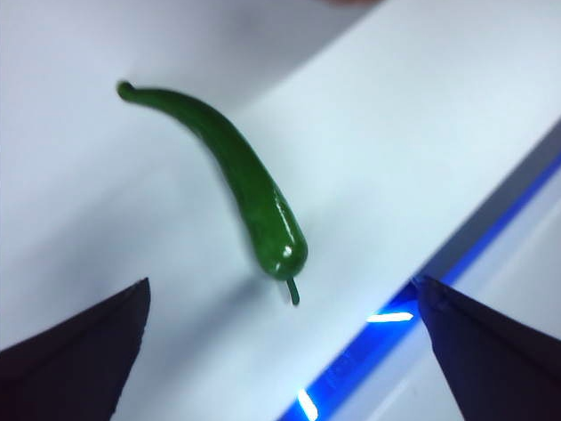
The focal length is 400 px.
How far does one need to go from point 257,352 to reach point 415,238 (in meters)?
0.129

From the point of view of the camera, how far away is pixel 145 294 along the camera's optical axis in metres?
0.118

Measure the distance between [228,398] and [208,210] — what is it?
0.112 m

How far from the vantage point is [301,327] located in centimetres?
25.0

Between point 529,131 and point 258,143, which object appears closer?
point 258,143

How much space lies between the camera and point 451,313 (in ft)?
0.325

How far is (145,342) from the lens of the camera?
3.52 inches

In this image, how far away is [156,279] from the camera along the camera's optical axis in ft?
0.792

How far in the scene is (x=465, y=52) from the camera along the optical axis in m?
0.305

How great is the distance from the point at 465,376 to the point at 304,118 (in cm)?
23.1

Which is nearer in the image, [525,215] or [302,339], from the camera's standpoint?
[302,339]

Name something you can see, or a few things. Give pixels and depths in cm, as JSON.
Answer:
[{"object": "cucumber", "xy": [230, 174], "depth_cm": 24.2}]

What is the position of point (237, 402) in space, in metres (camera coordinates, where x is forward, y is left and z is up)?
(0.235, 0.025, -0.111)

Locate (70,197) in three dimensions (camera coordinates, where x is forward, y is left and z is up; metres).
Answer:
(0.246, 0.126, 0.008)

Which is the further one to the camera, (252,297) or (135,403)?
(252,297)

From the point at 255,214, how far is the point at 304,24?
0.150 meters

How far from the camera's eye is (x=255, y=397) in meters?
0.238

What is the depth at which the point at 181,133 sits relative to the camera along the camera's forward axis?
0.265m
